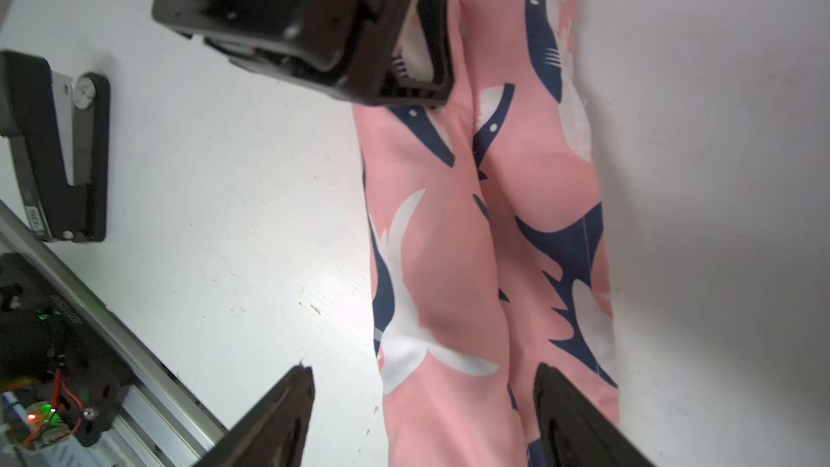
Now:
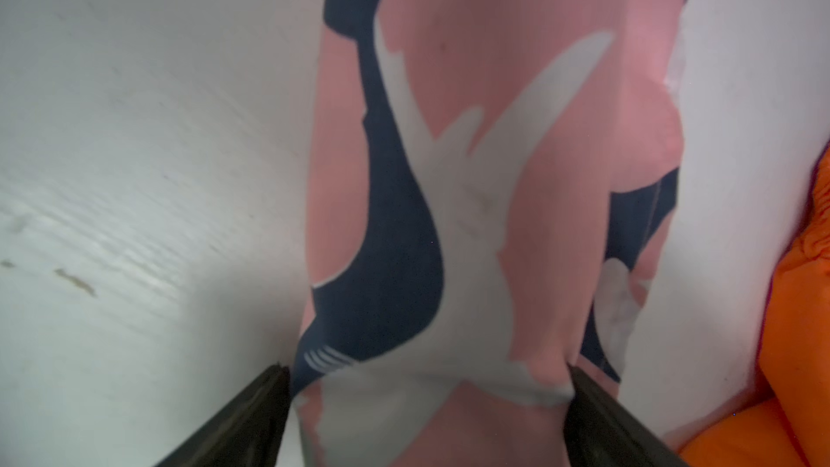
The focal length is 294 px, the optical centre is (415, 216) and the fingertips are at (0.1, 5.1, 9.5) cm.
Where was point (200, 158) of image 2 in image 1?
[344, 256]
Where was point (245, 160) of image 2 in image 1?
[358, 253]
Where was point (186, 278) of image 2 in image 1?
[344, 306]
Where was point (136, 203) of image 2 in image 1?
[328, 277]
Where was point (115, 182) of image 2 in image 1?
[322, 271]
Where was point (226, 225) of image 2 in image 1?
[356, 283]
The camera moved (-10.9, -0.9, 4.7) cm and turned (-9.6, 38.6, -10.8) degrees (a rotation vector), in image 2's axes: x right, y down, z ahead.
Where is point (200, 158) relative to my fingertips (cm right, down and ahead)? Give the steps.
Match in image 1: (344, 256)
Lens distortion: small
With the camera's turn undone = (344, 256) rotated by (9.6, -38.6, 10.8) degrees = (33, 164)
Parallax in x = 33 - 200 = -167 px
Pixels from centre = 33 - 415 = -382 px
Depth = (focal length · move right - pixels from centre · move ahead) / parallax = (294 · (-10.9) - (-382) · 4.7) / (-167) = (-3204.6 - (-1795.4)) / (-167) = -1409.2 / (-167) = 8.4 cm
Right of the camera ≈ -6.2 cm
Down from the camera ≈ -1.5 cm
Offset = (right, down, depth) - fingertips = (-6.2, -1.5, 8.4) - (0.1, 5.1, 9.5) = (-6.3, -6.6, -1.1) cm
If I closed now, would that point be between the fingertips? no
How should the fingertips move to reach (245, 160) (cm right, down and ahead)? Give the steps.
Match in image 1: (358, 253)
Lens distortion: small
With the camera's turn undone = (358, 253) rotated by (9.6, -38.6, 10.8) degrees = (67, 165)
Parallax in x = 67 - 245 = -178 px
Pixels from centre = 67 - 415 = -348 px
Depth = (focal length · move right - pixels from centre · move ahead) / parallax = (294 · (-10.9) - (-348) · 4.7) / (-178) = (-3204.6 - (-1635.6)) / (-178) = -1569 / (-178) = 8.8 cm
Right of the camera = (x - centre x) · depth / focal length = (245 - 415) · 8.8 / 294 = -5.1 cm
Down from the camera = (y - centre y) · depth / focal length = (160 - 216) · 8.8 / 294 = -1.7 cm
Offset = (right, down, depth) - fingertips = (-5.1, -1.7, 8.8) - (0.1, 5.1, 9.5) = (-5.2, -6.8, -0.7) cm
If I closed now, would that point be between the fingertips? no
